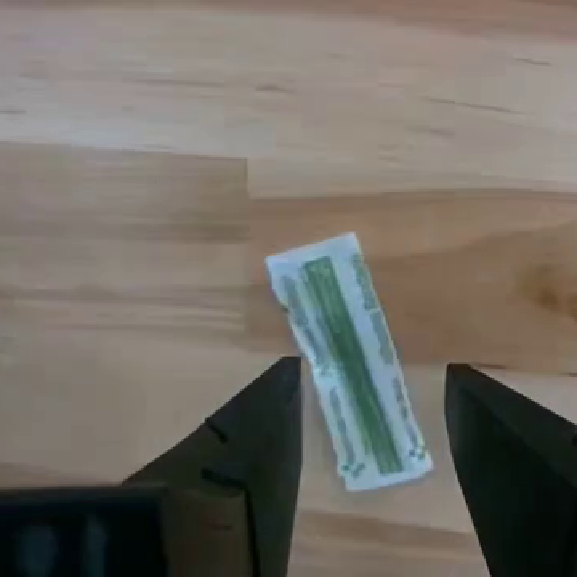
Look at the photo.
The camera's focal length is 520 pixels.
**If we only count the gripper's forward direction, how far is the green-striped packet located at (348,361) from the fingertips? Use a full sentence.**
The green-striped packet located at (348,361) lies ahead of the gripper tips, along the gripper axis, by 0.8 centimeters.

